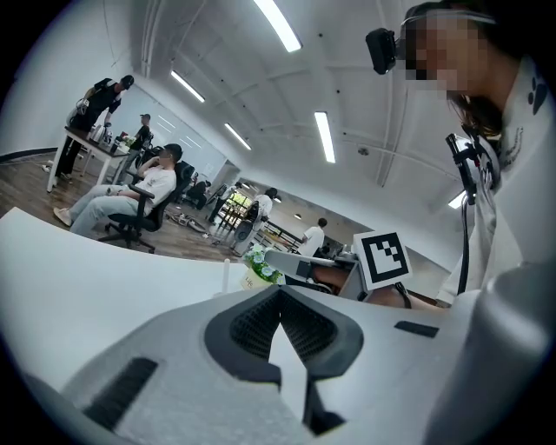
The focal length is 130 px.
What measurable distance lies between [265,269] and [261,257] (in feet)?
0.181

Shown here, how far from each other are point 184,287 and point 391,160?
11.502 ft

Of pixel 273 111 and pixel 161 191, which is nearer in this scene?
pixel 161 191

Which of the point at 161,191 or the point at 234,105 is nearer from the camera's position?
the point at 161,191

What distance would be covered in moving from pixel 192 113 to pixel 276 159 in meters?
3.473

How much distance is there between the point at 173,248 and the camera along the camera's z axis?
5.023 ft

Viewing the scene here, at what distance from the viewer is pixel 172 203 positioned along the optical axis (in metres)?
2.996

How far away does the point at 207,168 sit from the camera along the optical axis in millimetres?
4382

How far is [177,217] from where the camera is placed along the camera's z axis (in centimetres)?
231.4

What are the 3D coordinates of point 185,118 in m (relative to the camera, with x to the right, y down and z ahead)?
(-2.966, -3.319, 3.010)

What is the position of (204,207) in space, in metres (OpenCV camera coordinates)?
(-2.943, -0.588, 4.827)

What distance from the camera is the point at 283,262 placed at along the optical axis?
17.8 centimetres

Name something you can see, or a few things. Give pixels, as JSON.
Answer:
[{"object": "toothbrush", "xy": [226, 276]}]

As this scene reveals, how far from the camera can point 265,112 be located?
10.656 feet

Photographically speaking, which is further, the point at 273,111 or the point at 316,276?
the point at 273,111

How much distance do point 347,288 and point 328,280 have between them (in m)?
0.029

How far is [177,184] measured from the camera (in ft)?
3.626

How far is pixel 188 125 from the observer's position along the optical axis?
10.513ft
